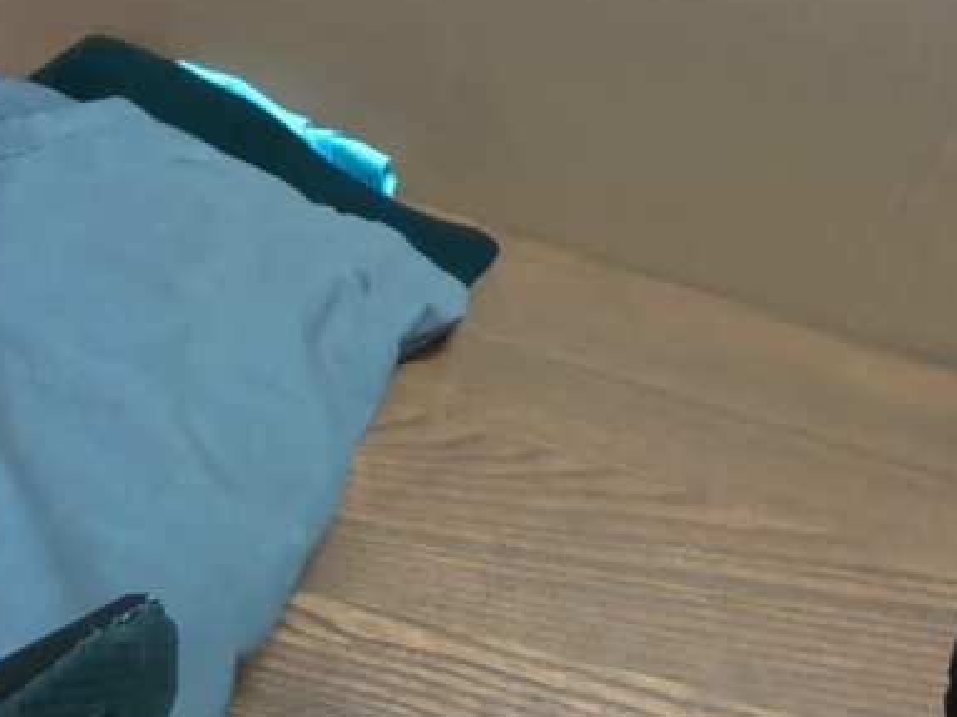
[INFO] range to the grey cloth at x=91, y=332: 0.299 metres.
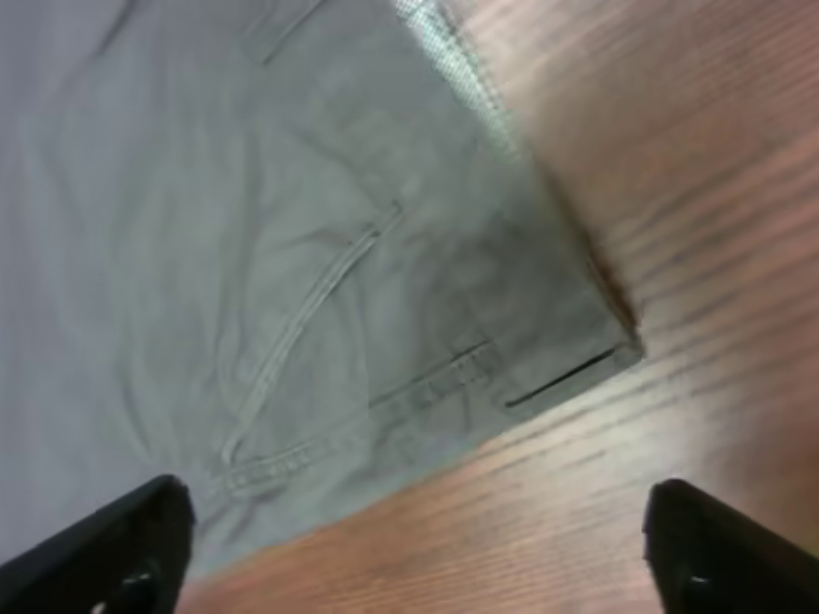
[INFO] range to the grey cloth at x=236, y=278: 0.230 metres.
